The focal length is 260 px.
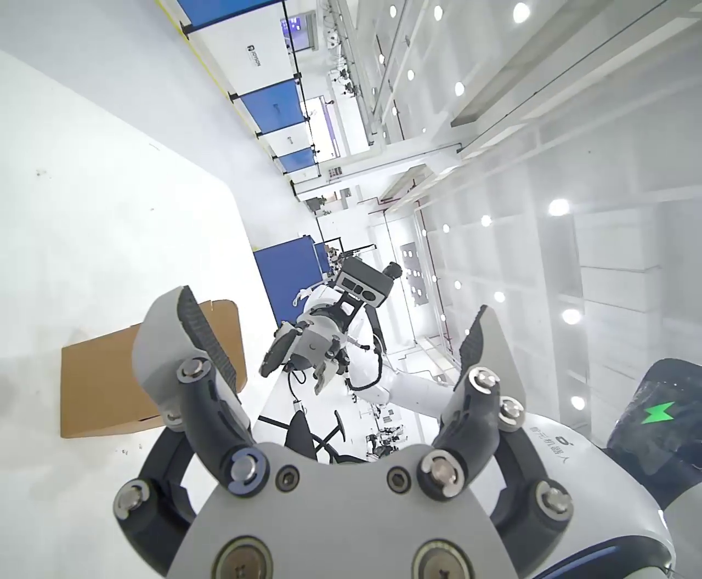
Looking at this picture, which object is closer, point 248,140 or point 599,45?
point 599,45

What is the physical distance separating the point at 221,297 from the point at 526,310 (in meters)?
6.00

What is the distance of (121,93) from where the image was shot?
55.59 inches

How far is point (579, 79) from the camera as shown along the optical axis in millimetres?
2852

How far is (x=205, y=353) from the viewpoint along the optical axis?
8.5cm

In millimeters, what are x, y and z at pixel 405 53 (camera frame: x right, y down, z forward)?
(1226, -4685, 4794)

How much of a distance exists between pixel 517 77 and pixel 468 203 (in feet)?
8.30

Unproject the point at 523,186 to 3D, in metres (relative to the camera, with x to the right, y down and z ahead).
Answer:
(3.229, -1.969, 4.518)

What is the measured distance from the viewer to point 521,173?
14.680 feet

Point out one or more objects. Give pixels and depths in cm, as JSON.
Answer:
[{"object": "carton", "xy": [100, 384], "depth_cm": 21.3}]

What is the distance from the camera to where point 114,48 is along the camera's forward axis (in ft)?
4.58

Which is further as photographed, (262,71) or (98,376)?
(262,71)

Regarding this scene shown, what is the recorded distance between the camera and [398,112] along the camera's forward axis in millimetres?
6314

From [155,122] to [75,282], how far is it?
2.13 m

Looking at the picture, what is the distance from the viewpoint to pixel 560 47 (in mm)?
2995

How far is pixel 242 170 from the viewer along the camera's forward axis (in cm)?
341.5

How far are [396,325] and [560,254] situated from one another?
4232mm
